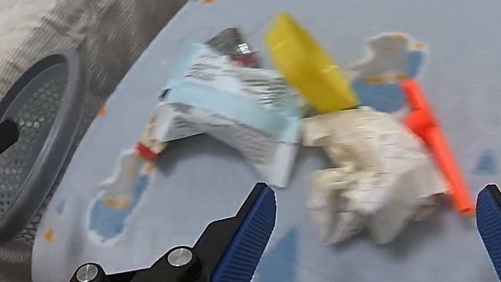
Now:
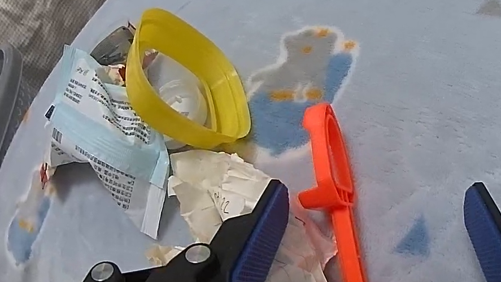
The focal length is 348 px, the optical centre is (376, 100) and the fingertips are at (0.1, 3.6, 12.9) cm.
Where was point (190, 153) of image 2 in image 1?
[317, 117]
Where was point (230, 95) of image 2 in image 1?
[336, 79]
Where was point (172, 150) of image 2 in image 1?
[303, 115]
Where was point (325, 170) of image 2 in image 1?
[421, 122]
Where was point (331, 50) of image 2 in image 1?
[406, 49]
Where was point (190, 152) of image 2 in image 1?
[317, 116]
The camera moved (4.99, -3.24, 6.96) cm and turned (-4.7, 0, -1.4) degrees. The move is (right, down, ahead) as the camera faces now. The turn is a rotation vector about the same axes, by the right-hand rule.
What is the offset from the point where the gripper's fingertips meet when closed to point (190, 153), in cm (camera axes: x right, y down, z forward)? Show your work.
Match in image 1: (317, 117)
Lens distortion: too large to triangulate
Estimated depth ≈ 13.9 cm
Right of the camera ≈ -8.4 cm
Down from the camera ≈ 2.4 cm
From the fingertips = (right, down, depth) - fingertips = (-8.4, 2.4, 13.9) - (0.1, 3.6, 12.9) = (-8.5, -1.2, 1.0) cm
Between the fingers? no
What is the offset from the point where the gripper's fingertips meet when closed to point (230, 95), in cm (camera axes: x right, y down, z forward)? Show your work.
Match in image 1: (336, 79)
Lens distortion: too large to triangulate
Estimated depth ≈ 17.1 cm
Right of the camera ≈ -7.7 cm
Down from the camera ≈ -0.3 cm
From the fingertips = (right, down, depth) - fingertips = (-7.7, -0.3, 17.1) - (0.1, 3.6, 12.9) = (-7.8, -3.9, 4.2) cm
Between the fingers? no
